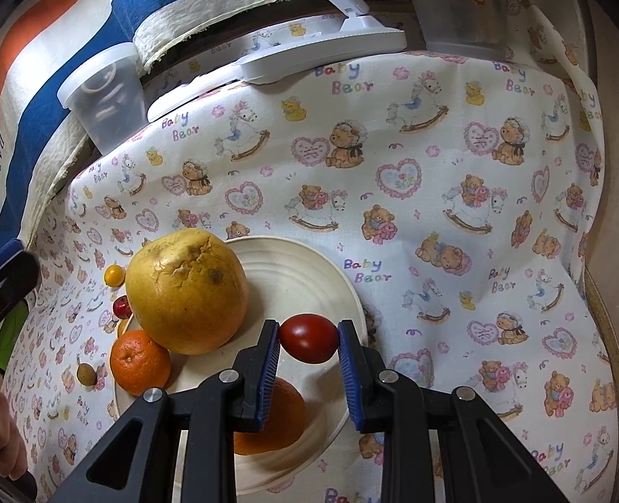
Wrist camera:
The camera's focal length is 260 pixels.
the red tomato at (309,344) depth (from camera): 105 millimetres.
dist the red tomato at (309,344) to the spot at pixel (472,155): 172 millimetres.
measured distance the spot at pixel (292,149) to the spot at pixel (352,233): 88 millimetres.
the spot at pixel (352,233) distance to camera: 222 millimetres.
